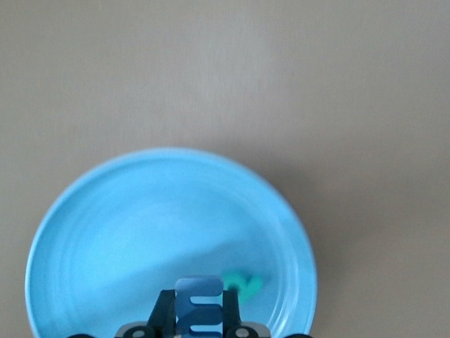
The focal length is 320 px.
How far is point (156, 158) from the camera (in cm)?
20.2
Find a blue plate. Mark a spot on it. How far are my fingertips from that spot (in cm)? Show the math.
Where the fingertips would meet: pixel (197, 308), depth ≈ 16.4 cm
Blue plate: pixel (154, 218), depth ≈ 22.5 cm
Ahead = object depth - fingertip depth = 22.5 - 16.4 = 6.1 cm
Right of the fingertips ≈ -3.5 cm
Down from the fingertips ≈ -4.2 cm
Straight-line distance = √(ahead² + right² + down²) = √(6.1² + (-3.5)² + (-4.2)²) = 8.2 cm
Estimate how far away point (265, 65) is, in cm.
21.7
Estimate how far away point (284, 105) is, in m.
0.221
